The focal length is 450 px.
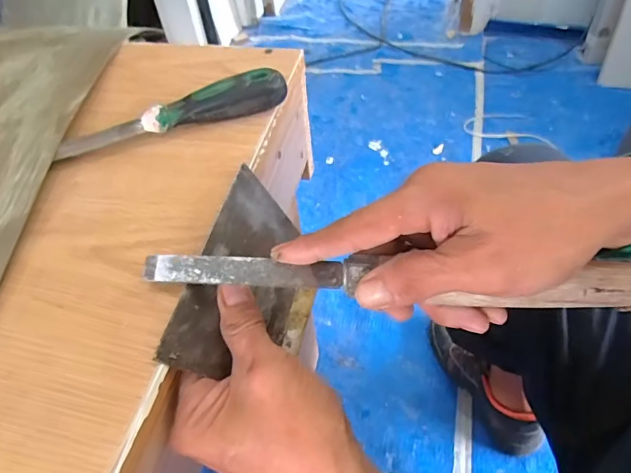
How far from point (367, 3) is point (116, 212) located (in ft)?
6.357

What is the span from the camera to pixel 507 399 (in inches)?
27.37

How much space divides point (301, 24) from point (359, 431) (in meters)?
1.584

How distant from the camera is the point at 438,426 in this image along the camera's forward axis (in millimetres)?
800

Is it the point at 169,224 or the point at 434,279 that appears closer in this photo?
the point at 434,279

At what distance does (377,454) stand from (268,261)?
66.1 cm

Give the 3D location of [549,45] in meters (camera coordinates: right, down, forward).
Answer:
(0.852, -0.695, 1.602)

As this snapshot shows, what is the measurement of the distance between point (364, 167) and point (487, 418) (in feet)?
2.387

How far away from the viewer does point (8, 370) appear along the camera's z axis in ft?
0.794

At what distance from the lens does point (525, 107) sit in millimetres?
1406

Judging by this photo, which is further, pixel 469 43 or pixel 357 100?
pixel 469 43

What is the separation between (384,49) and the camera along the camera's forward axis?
66.34 inches

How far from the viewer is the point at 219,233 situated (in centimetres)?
29.2

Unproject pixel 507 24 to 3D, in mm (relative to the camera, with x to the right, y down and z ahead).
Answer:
(729, -806, 1682)

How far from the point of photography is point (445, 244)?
22.4cm

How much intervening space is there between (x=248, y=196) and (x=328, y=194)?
89.9cm

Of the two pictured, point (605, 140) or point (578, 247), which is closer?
point (578, 247)

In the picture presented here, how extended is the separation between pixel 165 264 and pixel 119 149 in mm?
134

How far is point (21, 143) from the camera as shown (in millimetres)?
353

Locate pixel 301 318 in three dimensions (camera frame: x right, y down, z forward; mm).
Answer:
(-10, 59, 326)

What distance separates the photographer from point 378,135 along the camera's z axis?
1.341 m

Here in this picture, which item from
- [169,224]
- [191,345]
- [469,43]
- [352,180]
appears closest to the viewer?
[191,345]

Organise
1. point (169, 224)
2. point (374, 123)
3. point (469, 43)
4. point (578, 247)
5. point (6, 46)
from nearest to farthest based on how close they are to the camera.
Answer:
1. point (578, 247)
2. point (169, 224)
3. point (6, 46)
4. point (374, 123)
5. point (469, 43)
